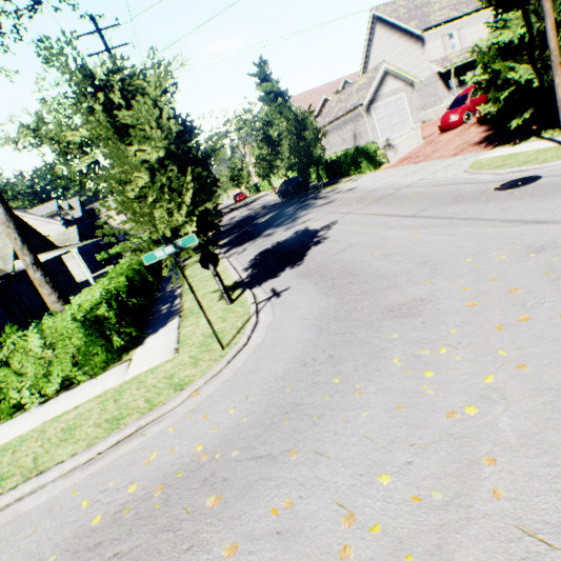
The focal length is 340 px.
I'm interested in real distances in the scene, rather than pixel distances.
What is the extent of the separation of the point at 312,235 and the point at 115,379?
27.6 ft

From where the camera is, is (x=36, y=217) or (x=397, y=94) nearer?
(x=397, y=94)

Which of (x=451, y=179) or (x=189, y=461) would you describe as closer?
(x=189, y=461)

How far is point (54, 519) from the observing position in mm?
4512

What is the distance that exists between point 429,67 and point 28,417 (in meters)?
35.0

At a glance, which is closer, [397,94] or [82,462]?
[82,462]

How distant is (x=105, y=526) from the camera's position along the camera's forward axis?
13.2 ft

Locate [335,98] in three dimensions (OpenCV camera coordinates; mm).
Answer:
(5841, -19327, 34714)

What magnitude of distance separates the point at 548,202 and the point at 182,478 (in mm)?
8483

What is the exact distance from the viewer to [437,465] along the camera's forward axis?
2.98m

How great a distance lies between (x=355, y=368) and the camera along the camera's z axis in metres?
4.65

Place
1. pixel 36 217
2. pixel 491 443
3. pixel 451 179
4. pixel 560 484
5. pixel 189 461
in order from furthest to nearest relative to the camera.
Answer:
pixel 36 217 → pixel 451 179 → pixel 189 461 → pixel 491 443 → pixel 560 484

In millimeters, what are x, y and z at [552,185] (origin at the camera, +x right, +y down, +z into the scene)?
(6504, -2278, 7732)

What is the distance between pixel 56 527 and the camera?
14.3 ft

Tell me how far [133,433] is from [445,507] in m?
4.66

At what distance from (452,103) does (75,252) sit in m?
28.7

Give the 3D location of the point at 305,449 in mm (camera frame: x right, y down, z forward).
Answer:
(285, 1845, 3753)

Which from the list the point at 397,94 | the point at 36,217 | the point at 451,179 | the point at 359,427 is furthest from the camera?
the point at 36,217

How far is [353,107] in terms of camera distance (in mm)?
27988

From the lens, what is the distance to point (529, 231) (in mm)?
6153

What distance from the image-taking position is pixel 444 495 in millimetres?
2740

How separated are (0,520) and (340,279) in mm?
6884

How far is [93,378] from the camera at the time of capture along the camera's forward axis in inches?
326
